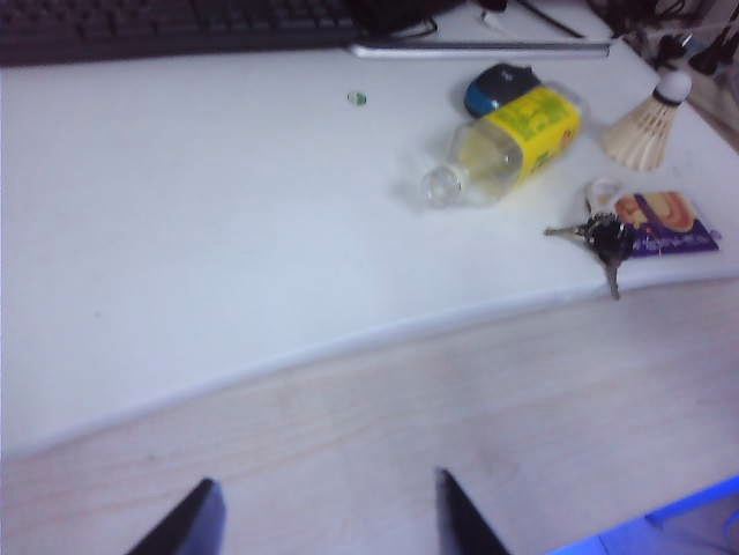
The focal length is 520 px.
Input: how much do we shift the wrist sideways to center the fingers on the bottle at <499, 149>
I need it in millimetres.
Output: Best guess: 97 millimetres to the right.
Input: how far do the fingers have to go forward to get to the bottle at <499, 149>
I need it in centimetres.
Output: Close to 33.3 centimetres.
